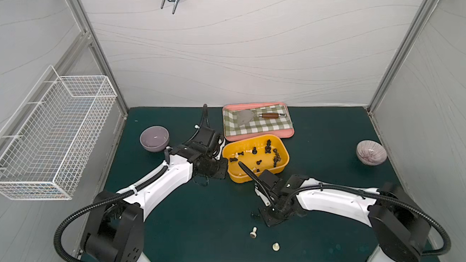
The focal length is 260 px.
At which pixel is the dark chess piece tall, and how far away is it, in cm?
(277, 157), 105.1 cm
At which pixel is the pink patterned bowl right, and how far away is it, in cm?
(369, 152), 106.0 cm
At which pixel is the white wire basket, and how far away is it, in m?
(43, 149), 0.696 m
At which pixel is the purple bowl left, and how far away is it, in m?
(155, 138), 1.078 m
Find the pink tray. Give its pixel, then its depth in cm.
(240, 121), 117.6 cm
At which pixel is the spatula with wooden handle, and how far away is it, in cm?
(243, 116), 119.2 cm
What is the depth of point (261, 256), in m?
0.847
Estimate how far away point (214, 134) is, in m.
0.719
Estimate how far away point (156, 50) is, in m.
1.030
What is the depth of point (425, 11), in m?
0.894
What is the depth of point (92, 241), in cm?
46.3
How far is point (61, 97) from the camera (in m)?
0.776
